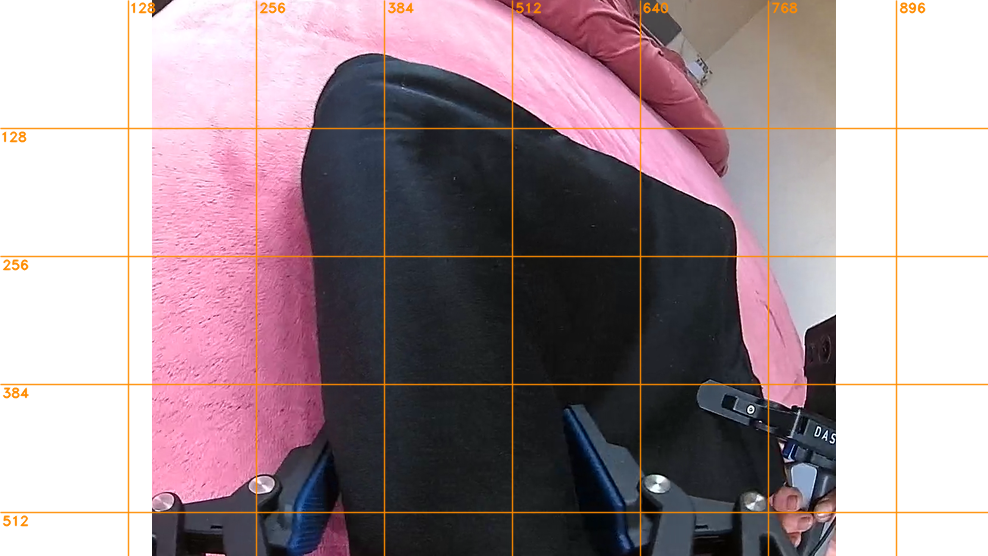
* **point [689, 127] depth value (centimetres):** 113
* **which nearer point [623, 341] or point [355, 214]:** point [355, 214]
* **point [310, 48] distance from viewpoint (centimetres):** 21
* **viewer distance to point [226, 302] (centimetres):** 11
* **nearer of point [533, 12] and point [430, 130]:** point [430, 130]
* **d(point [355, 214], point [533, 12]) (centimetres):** 90
